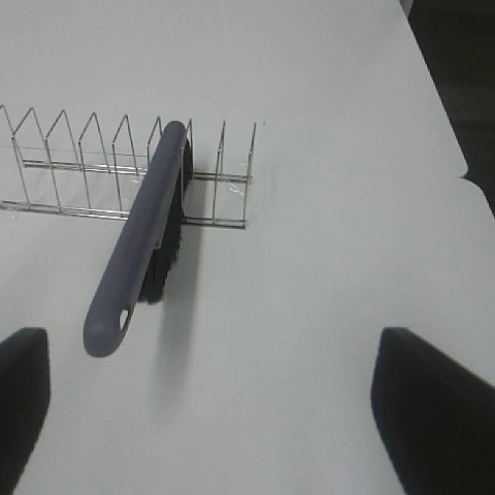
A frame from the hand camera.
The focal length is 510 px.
whats the distance to the brush at <140, 248> from the gripper fingers 30.2 centimetres.
